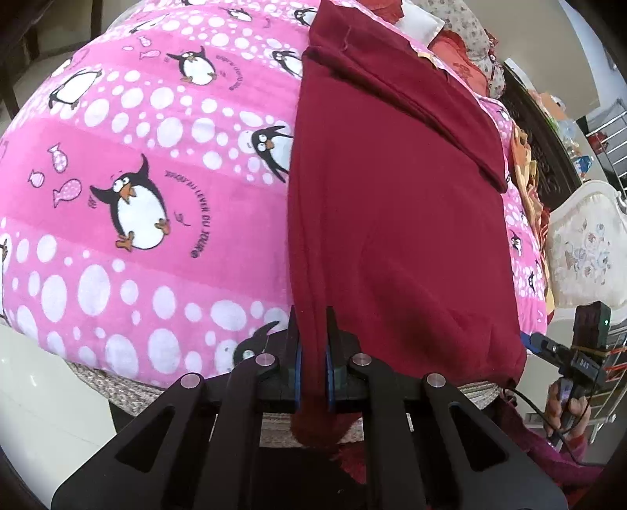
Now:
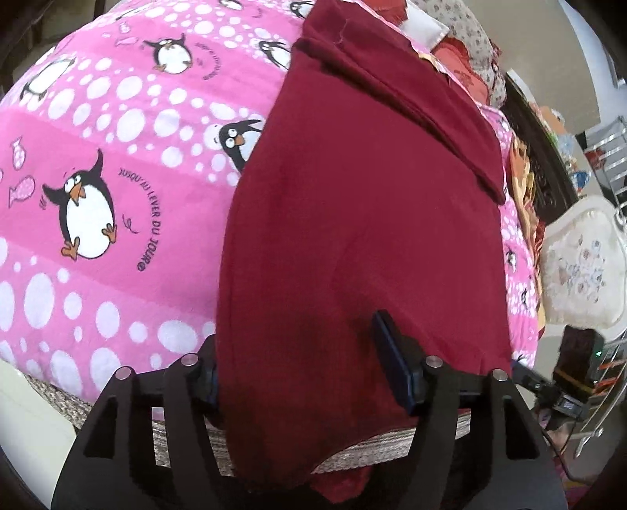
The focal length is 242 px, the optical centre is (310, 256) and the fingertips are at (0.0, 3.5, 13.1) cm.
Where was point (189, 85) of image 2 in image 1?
[217, 95]
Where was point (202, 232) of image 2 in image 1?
[247, 224]
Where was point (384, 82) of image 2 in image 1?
[388, 84]
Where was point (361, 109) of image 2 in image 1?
[370, 111]
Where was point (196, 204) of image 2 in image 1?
[240, 200]
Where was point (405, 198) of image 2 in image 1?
[414, 190]
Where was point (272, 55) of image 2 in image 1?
[286, 64]
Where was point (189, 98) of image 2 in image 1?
[220, 107]
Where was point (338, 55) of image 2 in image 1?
[345, 61]
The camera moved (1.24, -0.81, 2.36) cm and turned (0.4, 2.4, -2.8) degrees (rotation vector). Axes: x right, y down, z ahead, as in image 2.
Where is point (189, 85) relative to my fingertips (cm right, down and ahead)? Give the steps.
Match in image 1: (217, 95)
Lens distortion: too large to triangulate
Depth by eye: about 12.1 cm
Right of the camera: about -8.4 cm
Down from the camera: about -11.9 cm
From the fingertips = (right, down, depth) - fingertips = (-8.4, -11.9, 12.1) - (0.0, 3.5, 13.1) = (-8.4, -15.4, -1.0) cm
Between the fingers? no
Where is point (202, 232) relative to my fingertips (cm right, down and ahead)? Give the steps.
Match in image 1: (247, 224)
Lens distortion: too large to triangulate
Depth by eye: about 11.4 cm
Right of the camera: about -5.5 cm
Down from the camera: about -1.2 cm
From the fingertips = (right, down, depth) - fingertips = (-5.5, -1.2, 11.4) - (0.0, 3.5, 13.1) = (-5.5, -4.7, -1.7) cm
Between the fingers? no
